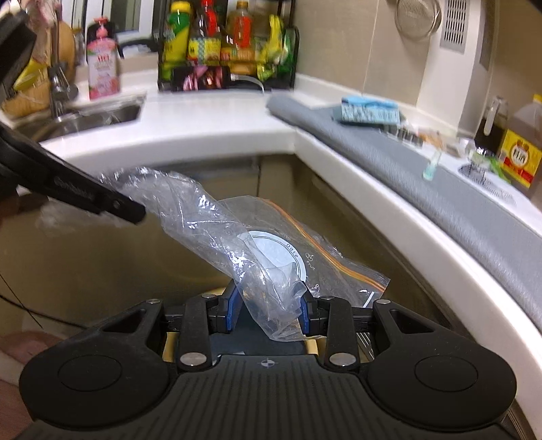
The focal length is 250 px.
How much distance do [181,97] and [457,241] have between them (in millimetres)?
569

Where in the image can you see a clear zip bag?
(325, 267)

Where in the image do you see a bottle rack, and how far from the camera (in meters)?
(227, 44), 0.589 meters

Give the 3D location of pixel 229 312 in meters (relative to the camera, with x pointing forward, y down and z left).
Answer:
(0.093, 0.033, 0.017)

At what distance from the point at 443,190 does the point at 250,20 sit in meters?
0.70

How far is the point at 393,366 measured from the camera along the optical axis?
0.05 meters

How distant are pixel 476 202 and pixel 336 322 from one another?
310 millimetres

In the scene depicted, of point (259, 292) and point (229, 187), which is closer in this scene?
point (259, 292)

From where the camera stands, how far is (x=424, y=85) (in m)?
0.55

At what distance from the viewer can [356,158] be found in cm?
28.3

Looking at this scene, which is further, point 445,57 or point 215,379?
point 445,57

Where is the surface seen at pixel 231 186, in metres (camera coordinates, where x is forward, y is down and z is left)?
(0.412, -0.067, 0.070)

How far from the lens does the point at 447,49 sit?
1.437ft

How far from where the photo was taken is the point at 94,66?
1.623ft

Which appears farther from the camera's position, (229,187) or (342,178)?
(229,187)

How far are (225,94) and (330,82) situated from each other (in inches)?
11.48

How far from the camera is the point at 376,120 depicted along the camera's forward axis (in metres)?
0.44

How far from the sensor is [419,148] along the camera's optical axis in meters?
0.40

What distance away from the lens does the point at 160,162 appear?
0.966 feet
